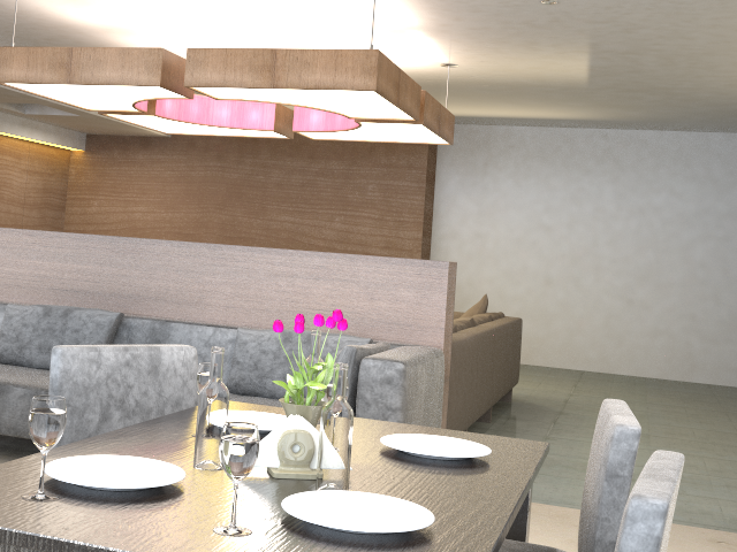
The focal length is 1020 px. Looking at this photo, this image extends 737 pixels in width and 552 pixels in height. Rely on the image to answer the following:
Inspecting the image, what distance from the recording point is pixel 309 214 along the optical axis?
10969 mm

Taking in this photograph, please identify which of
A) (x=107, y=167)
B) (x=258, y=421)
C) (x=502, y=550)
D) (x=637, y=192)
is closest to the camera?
(x=502, y=550)

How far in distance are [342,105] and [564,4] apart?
1.41 metres

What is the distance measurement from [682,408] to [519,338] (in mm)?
1549

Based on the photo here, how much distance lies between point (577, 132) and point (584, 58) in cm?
365

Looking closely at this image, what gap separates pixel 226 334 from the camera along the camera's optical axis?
15.6ft

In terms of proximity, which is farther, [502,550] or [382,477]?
[502,550]

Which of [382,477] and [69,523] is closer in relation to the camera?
[69,523]

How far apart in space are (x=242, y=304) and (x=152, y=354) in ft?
8.42

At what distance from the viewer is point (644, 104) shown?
353 inches

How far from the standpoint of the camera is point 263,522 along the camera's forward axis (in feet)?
4.65

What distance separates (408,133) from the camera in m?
7.35

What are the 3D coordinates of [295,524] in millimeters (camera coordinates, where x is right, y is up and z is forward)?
(-101, -338, 1422)

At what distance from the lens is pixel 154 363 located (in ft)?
7.68

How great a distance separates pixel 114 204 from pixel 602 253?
5.42 meters

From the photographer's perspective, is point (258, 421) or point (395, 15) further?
point (395, 15)

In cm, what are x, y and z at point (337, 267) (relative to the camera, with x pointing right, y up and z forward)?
(-14, 4, 479)

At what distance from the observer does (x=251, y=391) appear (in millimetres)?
4551

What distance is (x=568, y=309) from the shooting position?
10.8 metres

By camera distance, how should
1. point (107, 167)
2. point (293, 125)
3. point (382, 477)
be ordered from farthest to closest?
point (107, 167)
point (293, 125)
point (382, 477)

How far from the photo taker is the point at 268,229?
36.4ft

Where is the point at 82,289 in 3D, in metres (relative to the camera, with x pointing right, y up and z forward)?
(-1.46, -0.07, 5.12)

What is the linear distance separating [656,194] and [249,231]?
14.0 ft
